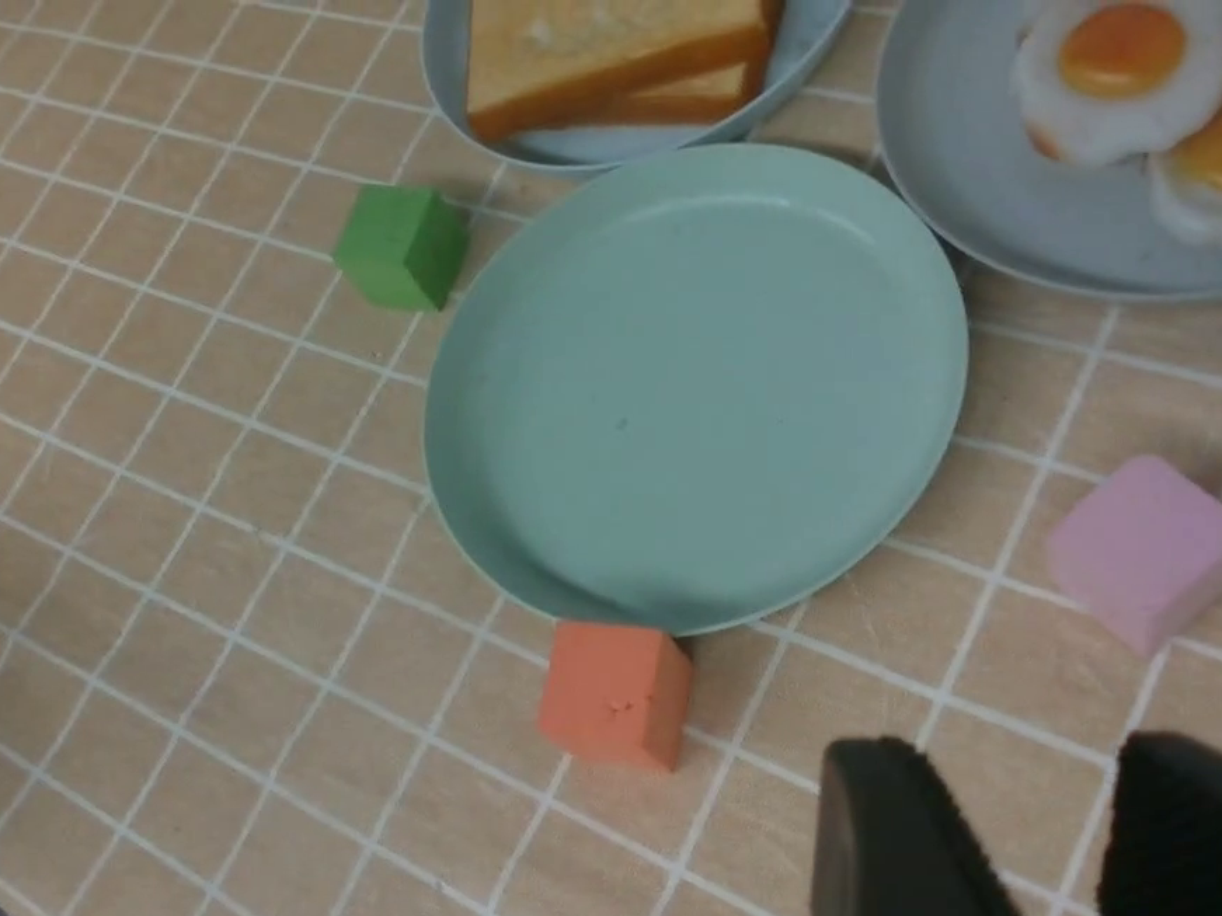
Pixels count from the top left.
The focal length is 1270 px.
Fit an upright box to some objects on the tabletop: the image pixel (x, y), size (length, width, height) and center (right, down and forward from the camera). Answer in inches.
- orange cube: [613, 695]; [1.6, 1.5, 1.3]; [0.2, 3.0, 15.3] in
- green cube: [400, 247]; [1.5, 1.4, 1.3]; [-3.2, -3.2, 19.8] in

